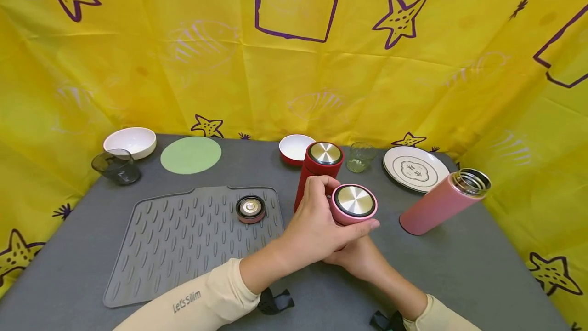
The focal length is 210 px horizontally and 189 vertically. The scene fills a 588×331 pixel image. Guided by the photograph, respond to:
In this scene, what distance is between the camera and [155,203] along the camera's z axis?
48.8 cm

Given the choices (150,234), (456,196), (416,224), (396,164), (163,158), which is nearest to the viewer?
(456,196)

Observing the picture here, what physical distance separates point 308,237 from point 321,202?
51 millimetres

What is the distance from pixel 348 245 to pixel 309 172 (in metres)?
0.170

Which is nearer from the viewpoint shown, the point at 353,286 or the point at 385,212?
the point at 353,286

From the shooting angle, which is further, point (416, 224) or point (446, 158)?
point (446, 158)

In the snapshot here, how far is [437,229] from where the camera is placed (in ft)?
1.728

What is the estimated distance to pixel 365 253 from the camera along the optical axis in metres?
0.366

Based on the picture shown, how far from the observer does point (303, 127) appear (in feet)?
2.059

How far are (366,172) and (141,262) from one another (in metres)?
0.575

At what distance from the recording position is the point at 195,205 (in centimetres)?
49.5

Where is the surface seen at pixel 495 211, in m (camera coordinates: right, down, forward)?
(0.551, 0.144, 0.593)

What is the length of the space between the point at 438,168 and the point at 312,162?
0.522 metres

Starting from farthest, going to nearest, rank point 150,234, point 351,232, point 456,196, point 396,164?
point 396,164 → point 150,234 → point 456,196 → point 351,232

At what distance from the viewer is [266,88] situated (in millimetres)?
529

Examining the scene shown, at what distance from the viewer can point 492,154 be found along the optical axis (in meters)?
0.570

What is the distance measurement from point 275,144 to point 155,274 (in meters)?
0.447

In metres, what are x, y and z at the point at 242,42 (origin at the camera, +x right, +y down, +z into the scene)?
(-0.117, -0.287, 0.453)

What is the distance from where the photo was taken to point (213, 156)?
1.995 feet

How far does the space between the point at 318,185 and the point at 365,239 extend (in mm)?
181

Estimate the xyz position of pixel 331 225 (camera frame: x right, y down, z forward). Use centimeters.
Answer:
(4.3, 8.7, 27.2)

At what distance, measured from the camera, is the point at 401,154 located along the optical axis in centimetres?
68.3

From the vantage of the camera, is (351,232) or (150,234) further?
(150,234)
